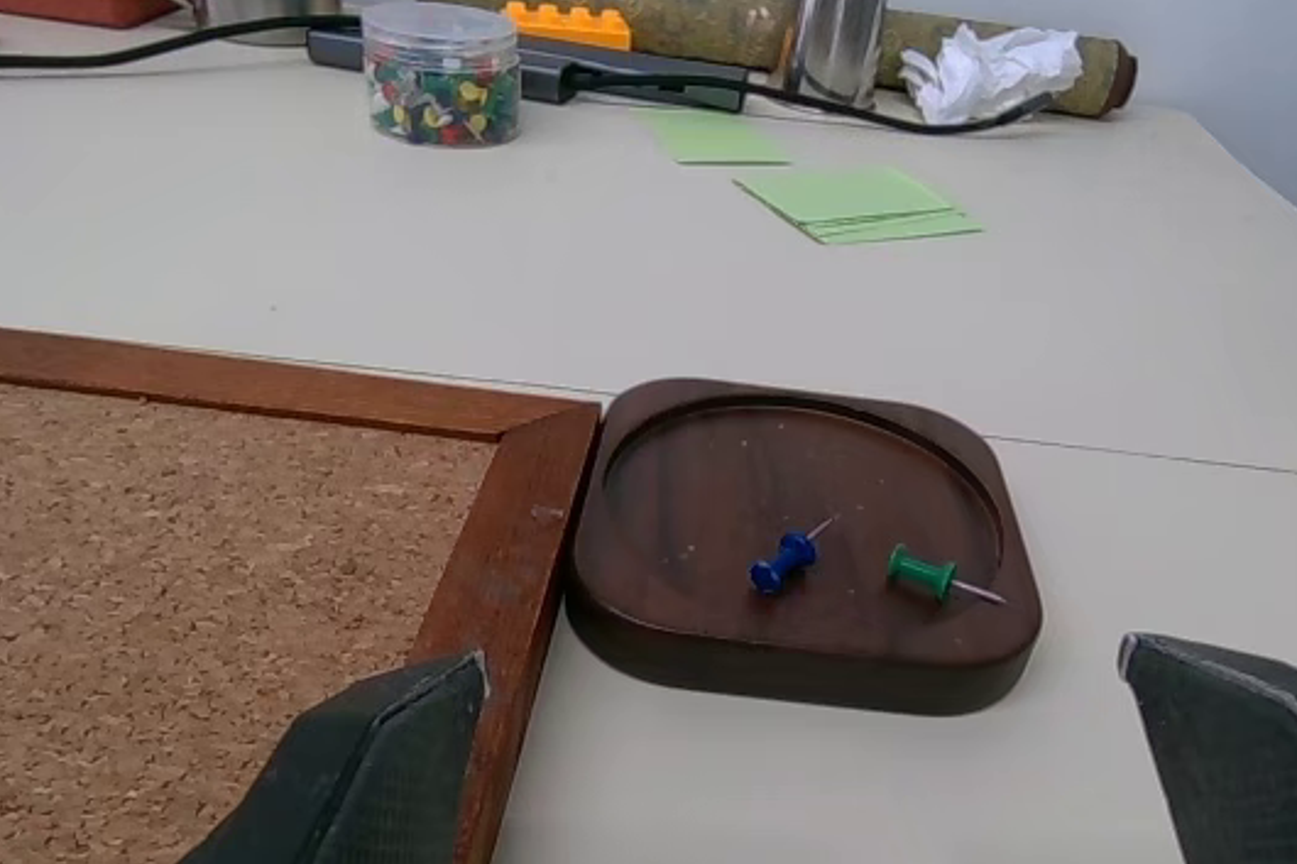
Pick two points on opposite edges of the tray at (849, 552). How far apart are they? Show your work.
Actual size ~ 9.4 cm
Edges: (580, 520), (1032, 574)
Apparent size = sqrt((1032 - 580)**2 + (574 - 520)**2) = 455 px
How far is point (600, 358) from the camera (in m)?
0.27
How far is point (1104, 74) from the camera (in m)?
0.55
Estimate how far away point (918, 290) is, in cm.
34.0
